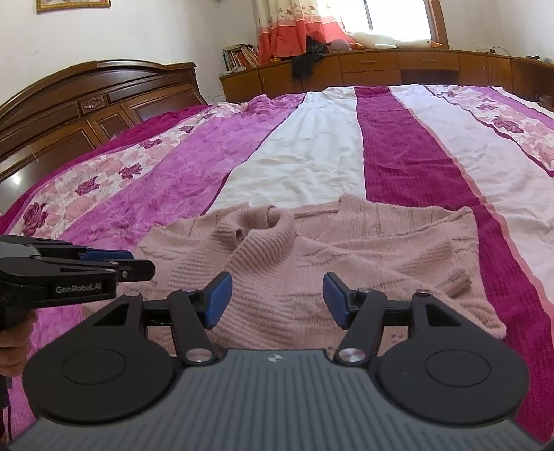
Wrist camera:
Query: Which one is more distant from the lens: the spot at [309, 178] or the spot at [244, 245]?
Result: It would be the spot at [309, 178].
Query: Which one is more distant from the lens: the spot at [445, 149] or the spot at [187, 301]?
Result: It would be the spot at [445, 149].
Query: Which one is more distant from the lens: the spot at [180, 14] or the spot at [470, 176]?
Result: It would be the spot at [180, 14].
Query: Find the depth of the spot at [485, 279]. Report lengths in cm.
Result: The camera is 18.7 cm from the spot at [485, 279].
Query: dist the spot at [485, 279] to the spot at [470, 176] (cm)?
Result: The distance is about 23.7 cm.
